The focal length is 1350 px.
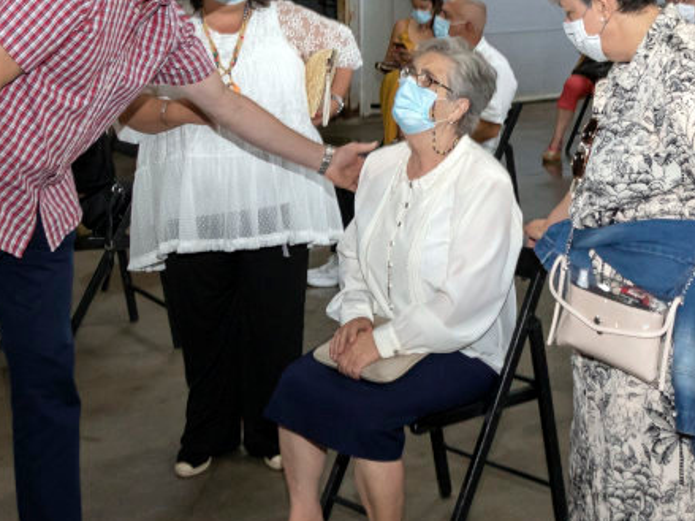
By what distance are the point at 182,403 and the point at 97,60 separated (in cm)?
199

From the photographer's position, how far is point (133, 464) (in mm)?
3765

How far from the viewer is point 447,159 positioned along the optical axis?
2991 millimetres

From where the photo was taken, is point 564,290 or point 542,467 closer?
point 564,290

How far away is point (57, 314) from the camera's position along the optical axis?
2.66 meters

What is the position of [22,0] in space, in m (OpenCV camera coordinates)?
(-0.55, -0.44, 2.27)

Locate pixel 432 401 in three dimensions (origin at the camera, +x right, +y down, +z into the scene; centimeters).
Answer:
(18, 30, 289)

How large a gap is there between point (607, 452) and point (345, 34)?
6.97 ft

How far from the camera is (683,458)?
2384mm

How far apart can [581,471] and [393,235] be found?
28.2 inches

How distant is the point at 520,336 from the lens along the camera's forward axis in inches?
120

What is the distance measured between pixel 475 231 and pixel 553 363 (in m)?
1.76

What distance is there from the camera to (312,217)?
3.52 m

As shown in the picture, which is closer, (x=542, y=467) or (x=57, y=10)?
(x=57, y=10)

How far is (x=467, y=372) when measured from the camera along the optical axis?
2966 millimetres

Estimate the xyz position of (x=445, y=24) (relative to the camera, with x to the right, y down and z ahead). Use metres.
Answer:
(0.47, -1.13, 6.39)

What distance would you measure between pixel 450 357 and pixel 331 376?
0.26 m

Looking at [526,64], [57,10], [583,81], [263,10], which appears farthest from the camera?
[526,64]

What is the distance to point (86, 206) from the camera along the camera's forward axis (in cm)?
497

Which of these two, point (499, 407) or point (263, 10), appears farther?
point (263, 10)

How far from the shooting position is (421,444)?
3.88 m

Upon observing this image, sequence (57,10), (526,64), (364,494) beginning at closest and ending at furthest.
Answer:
(57,10), (364,494), (526,64)

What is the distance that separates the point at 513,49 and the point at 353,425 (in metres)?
9.83
